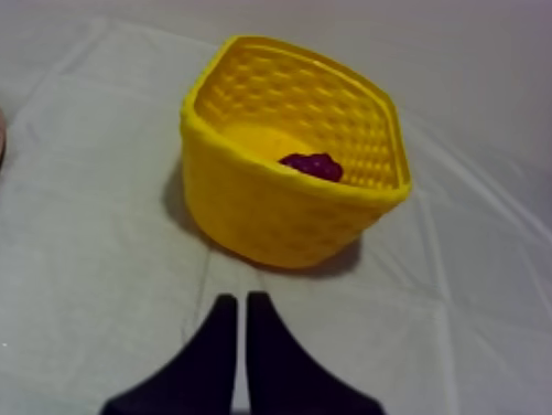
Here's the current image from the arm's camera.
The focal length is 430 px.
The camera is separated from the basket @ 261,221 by 11.9 inches.
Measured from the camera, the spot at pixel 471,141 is 26.0 inches away.
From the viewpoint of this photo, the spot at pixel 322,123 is 18.3 inches away.
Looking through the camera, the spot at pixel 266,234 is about 12.4 inches away.
